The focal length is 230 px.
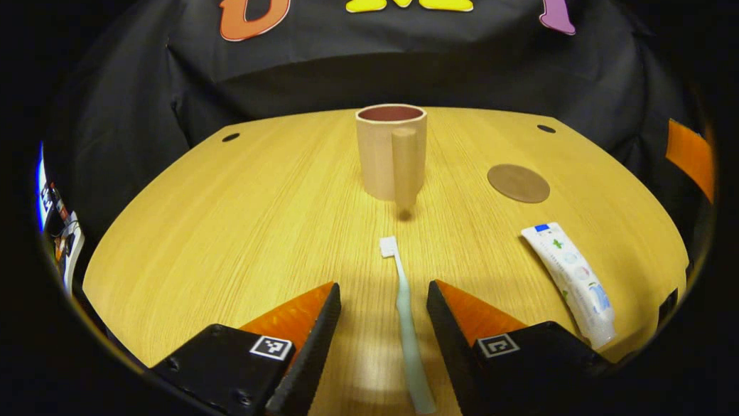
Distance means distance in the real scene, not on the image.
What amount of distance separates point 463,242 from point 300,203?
0.18 m

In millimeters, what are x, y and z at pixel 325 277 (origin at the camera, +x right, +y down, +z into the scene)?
(-35, 63, 172)

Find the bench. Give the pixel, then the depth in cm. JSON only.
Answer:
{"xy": [231, 220], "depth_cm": 23.7}

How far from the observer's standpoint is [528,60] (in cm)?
37.7

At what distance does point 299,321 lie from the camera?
99 mm

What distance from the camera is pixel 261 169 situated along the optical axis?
0.33 metres

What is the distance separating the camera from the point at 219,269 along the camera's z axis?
0.18m

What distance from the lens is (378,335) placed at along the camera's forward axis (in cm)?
13.1

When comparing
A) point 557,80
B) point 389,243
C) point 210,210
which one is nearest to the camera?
point 389,243

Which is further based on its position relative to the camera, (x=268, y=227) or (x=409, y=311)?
(x=268, y=227)

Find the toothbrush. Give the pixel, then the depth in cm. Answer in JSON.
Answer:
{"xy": [408, 333], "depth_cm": 12.6}

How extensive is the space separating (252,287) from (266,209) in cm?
11.4

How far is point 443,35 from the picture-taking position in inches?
15.15

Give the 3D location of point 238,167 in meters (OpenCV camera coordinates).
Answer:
(-0.236, -0.078, 0.353)

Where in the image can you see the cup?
[390, 149]

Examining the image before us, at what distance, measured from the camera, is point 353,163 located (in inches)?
12.50

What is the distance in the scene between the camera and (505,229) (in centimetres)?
18.6

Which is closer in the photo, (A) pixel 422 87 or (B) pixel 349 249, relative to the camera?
(B) pixel 349 249

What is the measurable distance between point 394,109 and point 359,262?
177mm

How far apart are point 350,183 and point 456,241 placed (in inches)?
5.89
